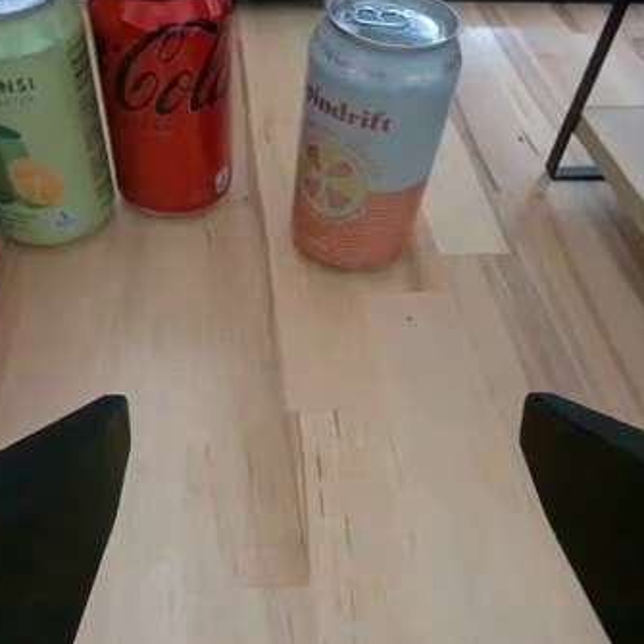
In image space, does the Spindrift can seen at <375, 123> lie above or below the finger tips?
above
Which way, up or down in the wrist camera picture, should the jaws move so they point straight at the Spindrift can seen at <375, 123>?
up
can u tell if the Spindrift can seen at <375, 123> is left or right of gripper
right
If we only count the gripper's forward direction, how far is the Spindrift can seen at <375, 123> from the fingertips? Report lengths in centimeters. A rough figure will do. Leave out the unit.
17
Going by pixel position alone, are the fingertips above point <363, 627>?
yes
